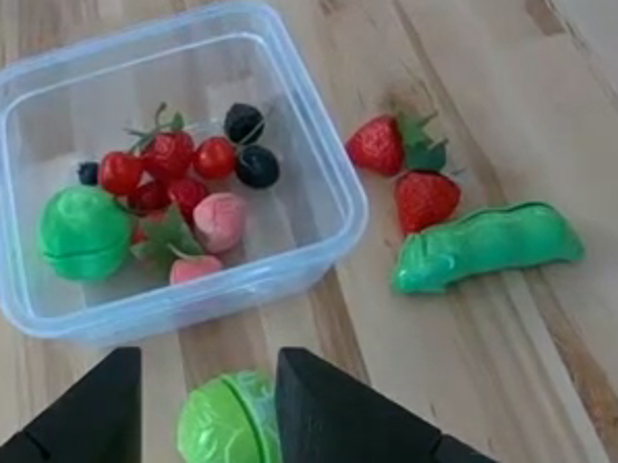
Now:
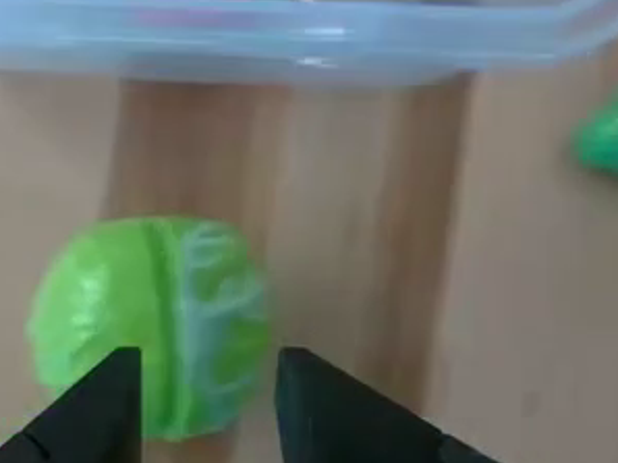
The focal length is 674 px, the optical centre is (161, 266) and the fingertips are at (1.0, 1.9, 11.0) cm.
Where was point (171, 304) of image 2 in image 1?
[243, 401]
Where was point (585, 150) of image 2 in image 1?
[398, 288]
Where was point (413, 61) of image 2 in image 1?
[301, 268]
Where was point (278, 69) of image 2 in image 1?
[247, 297]
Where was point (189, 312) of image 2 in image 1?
[252, 402]
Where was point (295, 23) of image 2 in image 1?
[250, 271]
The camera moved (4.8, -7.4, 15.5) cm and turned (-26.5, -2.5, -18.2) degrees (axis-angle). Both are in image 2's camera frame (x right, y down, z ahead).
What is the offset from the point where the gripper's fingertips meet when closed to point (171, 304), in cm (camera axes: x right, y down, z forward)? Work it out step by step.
In image 1: (243, 401)
Lens distortion: small
Corrected for the turn = (243, 401) rotated by (26.5, 2.5, 18.2) degrees = (277, 113)
Disparity in y = 113 - 304 = -191 px
Pixels from centre = 113 - 266 = -153 px
Depth = (focal length × move down - pixels from centre × move ahead) / disparity = (674 × (-7.4) - (-153) × 15.5) / (-191) = (-4987.6 - (-2371.5)) / (-191) = -2616.1 / (-191) = 13.7 cm
Right of the camera = (x - centre x) × depth / focal length = (171 - 161) × 13.7 / 674 = 0.2 cm
Down from the camera = (y - centre y) × depth / focal length = (304 - 266) × 13.7 / 674 = 0.8 cm
Offset = (right, down, depth) - fingertips = (0.2, 0.8, 13.7) - (1.0, 1.9, 11.0) = (-0.8, -1.1, 2.7) cm
If I closed now, would that point be between the fingertips? no
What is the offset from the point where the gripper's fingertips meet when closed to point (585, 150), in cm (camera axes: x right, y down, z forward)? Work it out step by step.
In image 1: (398, 288)
Lens distortion: small
Corrected for the turn = (398, 288) rotated by (26.5, 2.5, 18.2) degrees = (481, 50)
Disparity in x = 481 - 585 = -104 px
Pixels from centre = 481 - 161 = 320 px
Depth = (focal length × move right - pixels from centre × move ahead) / disparity = (674 × 4.8 - 320 × 15.5) / (-104) = (3235.2 - 4960) / (-104) = -1724.8 / (-104) = 16.6 cm
Right of the camera = (x - centre x) × depth / focal length = (585 - 161) × 16.6 / 674 = 10.4 cm
Down from the camera = (y - centre y) × depth / focal length = (150 - 266) × 16.6 / 674 = -2.9 cm
Offset = (right, down, depth) - fingertips = (10.4, -2.9, 16.6) - (1.0, 1.9, 11.0) = (9.4, -4.8, 5.6) cm
If I closed now, would that point be between the fingertips? no
